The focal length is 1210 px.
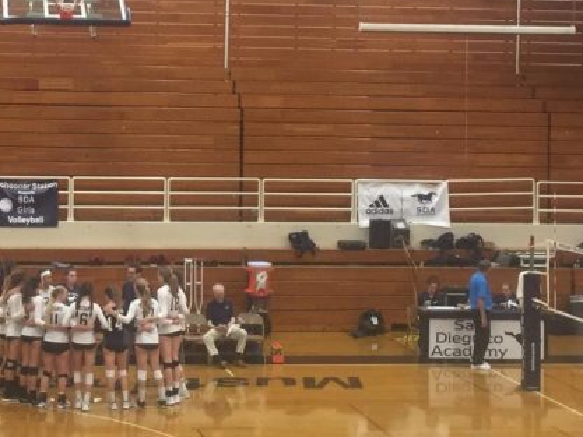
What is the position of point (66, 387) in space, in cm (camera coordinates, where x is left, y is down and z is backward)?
(302, 228, -1615)

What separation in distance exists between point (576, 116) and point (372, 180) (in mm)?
5814

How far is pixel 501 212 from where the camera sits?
84.3 feet

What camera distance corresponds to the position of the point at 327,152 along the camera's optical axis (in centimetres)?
2527

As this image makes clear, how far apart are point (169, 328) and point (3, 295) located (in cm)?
240

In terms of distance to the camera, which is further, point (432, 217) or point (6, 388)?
point (432, 217)

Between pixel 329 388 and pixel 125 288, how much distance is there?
11.0 feet

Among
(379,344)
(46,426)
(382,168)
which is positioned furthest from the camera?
(382,168)

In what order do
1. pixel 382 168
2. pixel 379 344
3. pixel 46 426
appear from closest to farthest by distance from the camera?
pixel 46 426 → pixel 379 344 → pixel 382 168

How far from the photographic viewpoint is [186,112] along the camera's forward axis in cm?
2500

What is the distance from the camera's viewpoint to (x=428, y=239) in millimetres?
23504

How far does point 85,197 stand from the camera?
2408cm

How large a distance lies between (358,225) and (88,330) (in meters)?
9.31

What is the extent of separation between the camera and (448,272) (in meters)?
23.1

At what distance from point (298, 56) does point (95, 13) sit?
6.55 meters

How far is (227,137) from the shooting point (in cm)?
2495

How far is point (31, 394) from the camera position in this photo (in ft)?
50.8

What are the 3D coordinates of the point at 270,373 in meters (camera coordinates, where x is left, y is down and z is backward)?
(0.32, 2.34, -18.36)

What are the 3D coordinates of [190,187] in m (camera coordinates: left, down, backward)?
(2.06, -0.63, -24.74)

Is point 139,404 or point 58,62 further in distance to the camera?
point 58,62

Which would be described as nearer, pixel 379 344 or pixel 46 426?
pixel 46 426

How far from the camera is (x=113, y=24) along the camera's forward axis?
66.8 ft

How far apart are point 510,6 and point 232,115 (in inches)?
279
